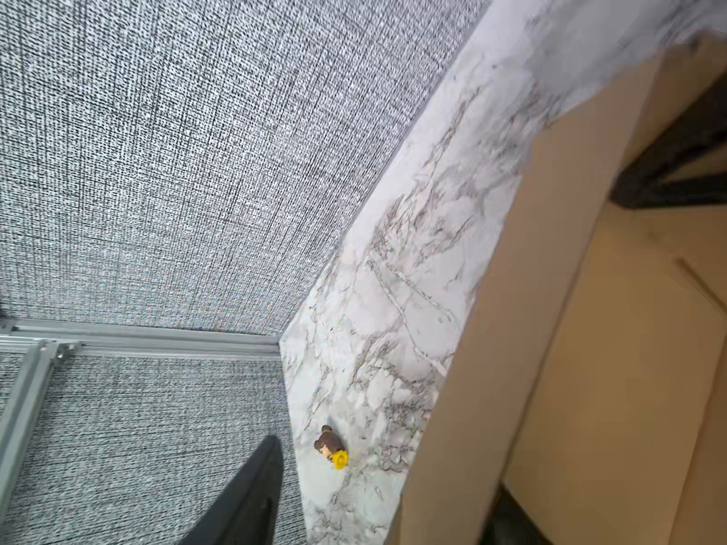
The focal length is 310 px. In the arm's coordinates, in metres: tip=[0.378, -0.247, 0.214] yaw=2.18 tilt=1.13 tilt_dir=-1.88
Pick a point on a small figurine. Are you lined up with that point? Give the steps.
Small figurine: pixel (328, 445)
Going straight down, the gripper lands at: (589, 419)
Offset right in the image ≈ -0.322 m
Offset up in the image ≈ -0.049 m
Image right, in the arm's axes = (cos(yaw), sin(yaw)) = (cos(2.18), sin(2.18)) = (-0.572, 0.820)
Image up, in the arm's axes = (-sin(yaw), cos(yaw)) = (-0.820, -0.572)
Move = offset right * image right + offset up * image up = -0.322 * (-0.572, 0.820) + (-0.049) * (-0.820, -0.572) = (0.224, -0.236) m
New position = tip + move = (0.378, -0.247) + (0.224, -0.236) = (0.602, -0.483) m
Distance to move = sqrt(0.224^2 + (-0.236)^2) = 0.325 m
Lined up (within 0.02 m)? 0.325 >= 0.02, so no
